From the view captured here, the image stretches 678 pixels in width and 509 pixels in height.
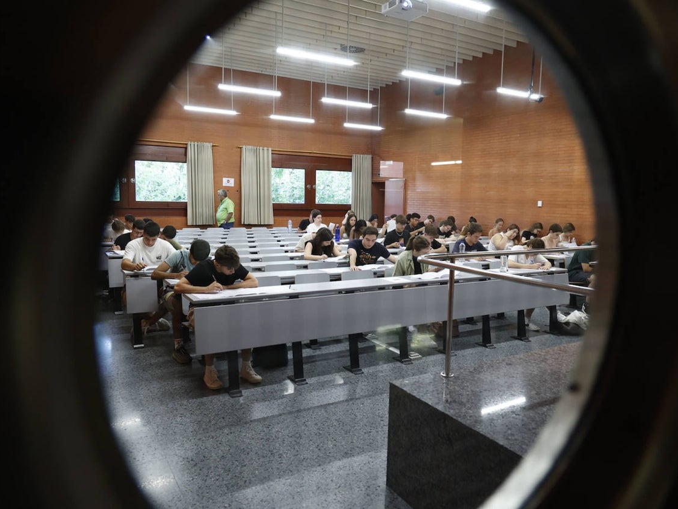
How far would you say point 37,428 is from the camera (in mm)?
456

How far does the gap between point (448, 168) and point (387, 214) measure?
10.6 feet

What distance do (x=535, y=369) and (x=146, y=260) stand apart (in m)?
4.11

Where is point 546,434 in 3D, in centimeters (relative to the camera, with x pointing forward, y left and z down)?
(94, -43, 37)

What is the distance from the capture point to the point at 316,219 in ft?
26.8

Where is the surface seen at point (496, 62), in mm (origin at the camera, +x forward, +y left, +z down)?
(10569, -3640, -4449)

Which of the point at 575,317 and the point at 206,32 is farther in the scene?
the point at 575,317

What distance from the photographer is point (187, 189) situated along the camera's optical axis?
486 inches

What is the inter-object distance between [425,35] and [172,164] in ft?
23.4

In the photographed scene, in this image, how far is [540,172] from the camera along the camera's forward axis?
9.74m

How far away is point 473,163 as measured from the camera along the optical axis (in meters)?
11.3

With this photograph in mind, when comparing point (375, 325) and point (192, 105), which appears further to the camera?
point (192, 105)

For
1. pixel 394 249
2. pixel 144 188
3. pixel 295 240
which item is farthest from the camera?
pixel 144 188

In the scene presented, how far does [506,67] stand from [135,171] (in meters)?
9.30

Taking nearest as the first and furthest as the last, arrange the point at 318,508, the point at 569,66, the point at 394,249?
the point at 569,66
the point at 318,508
the point at 394,249

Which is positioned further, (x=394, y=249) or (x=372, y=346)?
(x=394, y=249)

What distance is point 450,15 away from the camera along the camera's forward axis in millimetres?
8767

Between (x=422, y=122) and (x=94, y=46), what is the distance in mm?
13124

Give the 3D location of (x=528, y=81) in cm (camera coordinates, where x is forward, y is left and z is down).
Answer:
(987, -411, -374)

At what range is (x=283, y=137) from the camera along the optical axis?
13.6 m

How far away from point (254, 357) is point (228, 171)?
385 inches

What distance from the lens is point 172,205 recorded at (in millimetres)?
12226

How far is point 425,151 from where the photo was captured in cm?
1283
